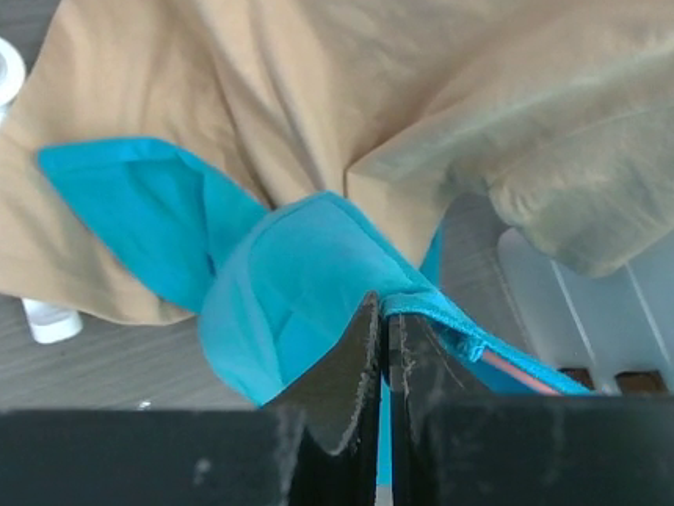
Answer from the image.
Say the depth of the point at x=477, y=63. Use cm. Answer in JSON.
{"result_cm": 33.6}
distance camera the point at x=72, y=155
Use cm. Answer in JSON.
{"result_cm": 43.9}
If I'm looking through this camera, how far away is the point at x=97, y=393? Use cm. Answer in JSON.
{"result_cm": 44.4}
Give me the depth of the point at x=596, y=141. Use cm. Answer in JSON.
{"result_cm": 31.7}
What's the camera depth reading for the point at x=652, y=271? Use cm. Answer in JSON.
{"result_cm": 38.6}
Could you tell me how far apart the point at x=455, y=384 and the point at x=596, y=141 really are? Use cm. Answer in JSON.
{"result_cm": 27.1}
